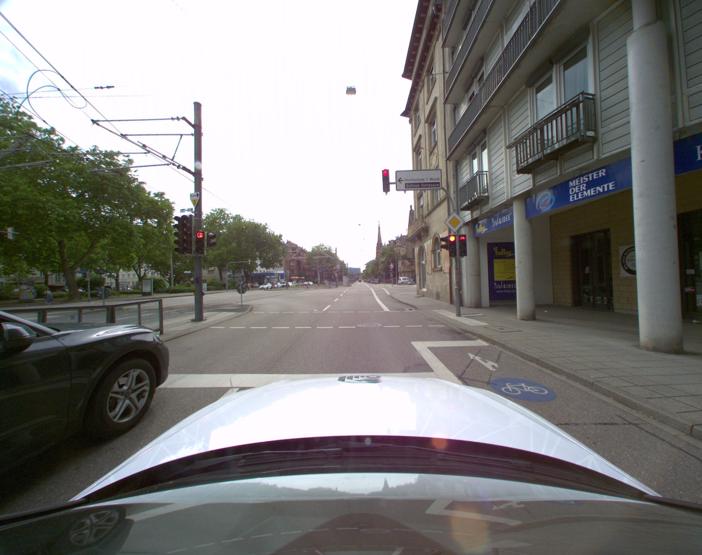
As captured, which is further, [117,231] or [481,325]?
[117,231]

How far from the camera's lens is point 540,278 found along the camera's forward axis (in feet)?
39.8

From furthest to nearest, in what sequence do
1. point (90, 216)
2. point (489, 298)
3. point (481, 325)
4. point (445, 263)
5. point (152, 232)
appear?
point (152, 232), point (90, 216), point (445, 263), point (489, 298), point (481, 325)

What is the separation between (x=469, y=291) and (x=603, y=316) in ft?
15.6

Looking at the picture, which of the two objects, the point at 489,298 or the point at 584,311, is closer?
the point at 584,311

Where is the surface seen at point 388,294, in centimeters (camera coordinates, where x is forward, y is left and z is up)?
(2502, -313, -180)

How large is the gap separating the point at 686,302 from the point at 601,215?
3.60 meters

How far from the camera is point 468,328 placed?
24.0 ft

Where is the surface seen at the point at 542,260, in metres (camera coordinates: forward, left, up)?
(12.14, -8.64, 0.69)

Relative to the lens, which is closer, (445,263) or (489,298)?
(489,298)

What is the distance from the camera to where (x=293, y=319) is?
10022 millimetres

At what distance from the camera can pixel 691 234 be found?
463 inches

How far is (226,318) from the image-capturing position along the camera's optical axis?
33.5ft

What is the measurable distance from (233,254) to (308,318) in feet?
214

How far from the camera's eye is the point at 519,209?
8.43 m

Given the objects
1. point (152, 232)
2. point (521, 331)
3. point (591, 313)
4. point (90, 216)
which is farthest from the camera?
point (152, 232)

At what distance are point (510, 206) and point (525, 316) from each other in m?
3.73

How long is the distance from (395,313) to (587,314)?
6480mm

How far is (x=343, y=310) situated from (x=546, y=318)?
799cm

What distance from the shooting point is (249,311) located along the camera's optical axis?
12.5m

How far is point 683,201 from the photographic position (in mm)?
7174

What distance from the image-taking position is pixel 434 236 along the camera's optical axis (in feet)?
53.5

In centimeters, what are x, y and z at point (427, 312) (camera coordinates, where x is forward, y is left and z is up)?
(1141, -312, -156)
